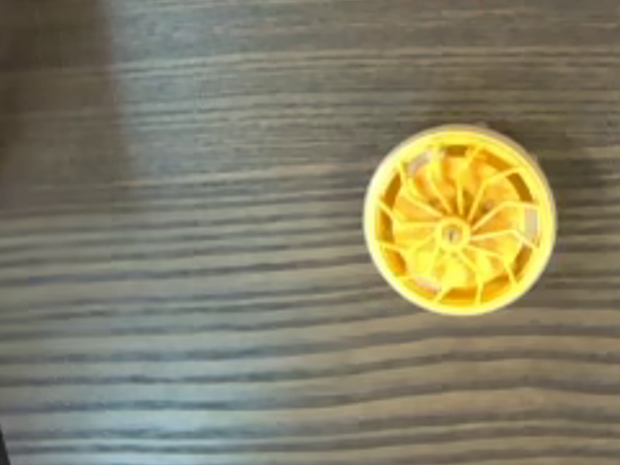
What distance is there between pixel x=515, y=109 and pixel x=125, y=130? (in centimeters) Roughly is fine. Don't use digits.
Twelve centimetres.

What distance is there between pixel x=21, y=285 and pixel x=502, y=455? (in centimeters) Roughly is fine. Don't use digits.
Sixteen centimetres.

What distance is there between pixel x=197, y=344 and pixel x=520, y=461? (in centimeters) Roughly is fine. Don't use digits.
Eleven centimetres.

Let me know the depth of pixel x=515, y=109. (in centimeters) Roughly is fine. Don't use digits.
Twenty-three centimetres.

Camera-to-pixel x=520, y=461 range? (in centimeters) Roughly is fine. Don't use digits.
Twenty-five centimetres.

